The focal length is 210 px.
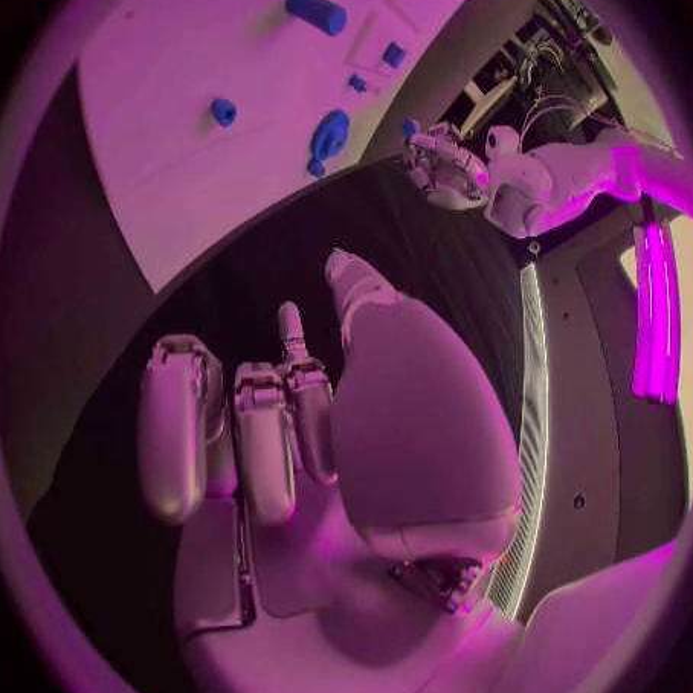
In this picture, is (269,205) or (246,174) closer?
(246,174)

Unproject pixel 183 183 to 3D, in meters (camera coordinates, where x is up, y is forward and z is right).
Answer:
(0.095, 0.106, -0.120)

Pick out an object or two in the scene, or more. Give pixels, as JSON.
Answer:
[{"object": "empty palm", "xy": [295, 560]}]

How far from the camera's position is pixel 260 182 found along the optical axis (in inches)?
7.39

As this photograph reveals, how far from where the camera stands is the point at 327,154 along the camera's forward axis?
220 mm

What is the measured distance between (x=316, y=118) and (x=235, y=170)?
10.2 cm

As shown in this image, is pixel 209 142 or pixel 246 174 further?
pixel 246 174

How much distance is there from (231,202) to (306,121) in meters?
0.104

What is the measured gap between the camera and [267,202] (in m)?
0.230

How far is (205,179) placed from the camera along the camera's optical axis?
0.122m

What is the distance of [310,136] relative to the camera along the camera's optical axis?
0.191m

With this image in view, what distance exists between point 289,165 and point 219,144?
0.115 meters

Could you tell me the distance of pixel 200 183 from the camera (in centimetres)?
12.1

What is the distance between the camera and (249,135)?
0.125 m

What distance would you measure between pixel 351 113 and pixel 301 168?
0.092 m

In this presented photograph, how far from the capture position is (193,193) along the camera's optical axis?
12.0 centimetres

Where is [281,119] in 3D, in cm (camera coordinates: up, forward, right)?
(16.4, 13.8, -5.9)

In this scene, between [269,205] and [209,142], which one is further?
[269,205]
